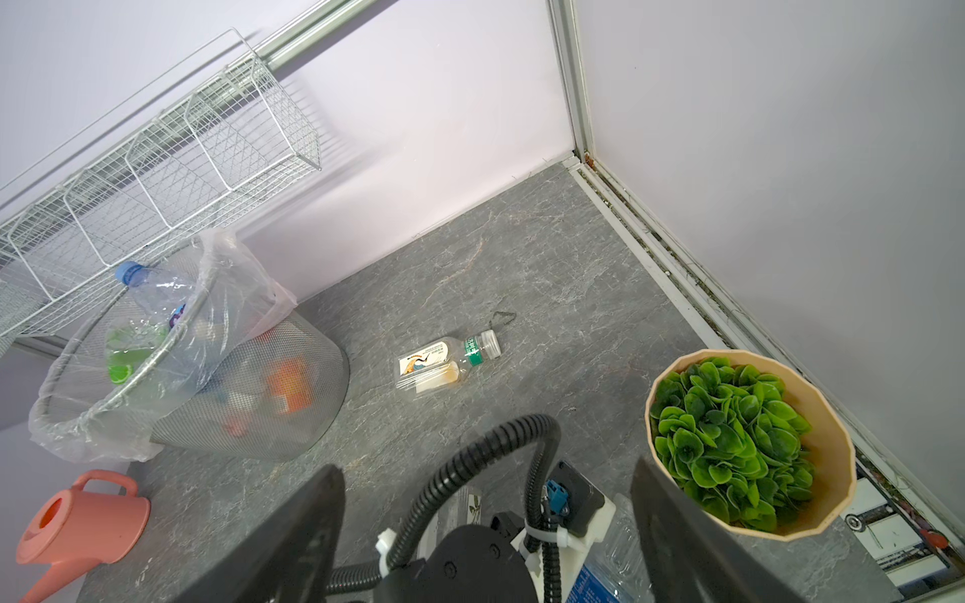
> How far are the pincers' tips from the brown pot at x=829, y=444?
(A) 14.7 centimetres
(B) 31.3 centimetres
B
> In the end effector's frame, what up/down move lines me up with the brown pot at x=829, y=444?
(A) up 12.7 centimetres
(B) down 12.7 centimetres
B
